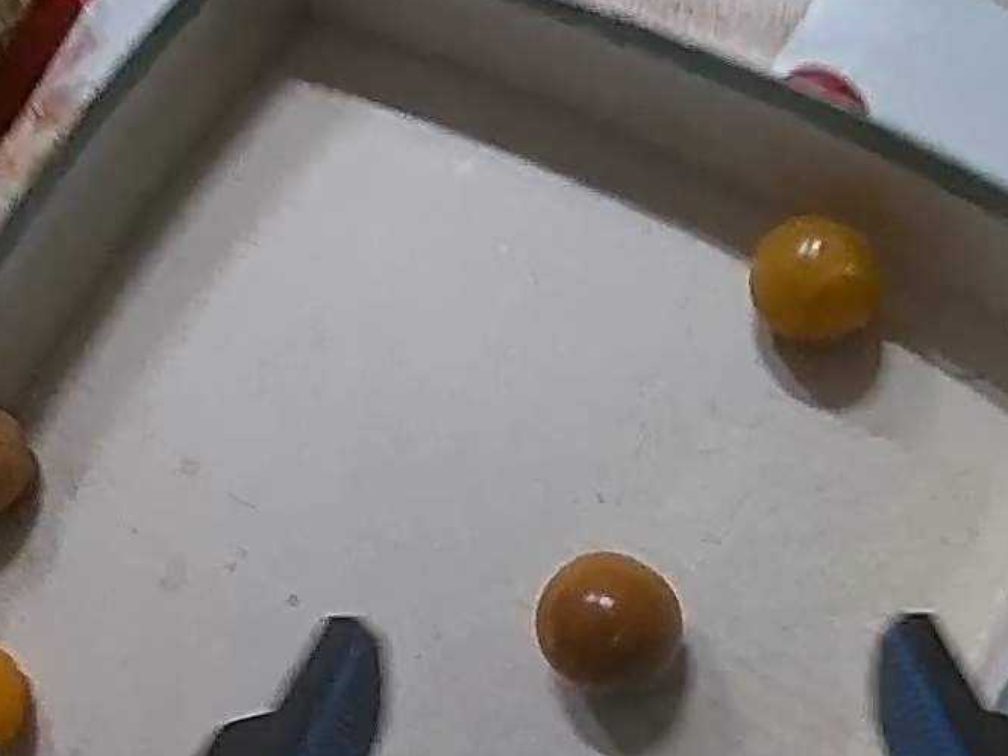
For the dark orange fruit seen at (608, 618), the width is 2 cm.
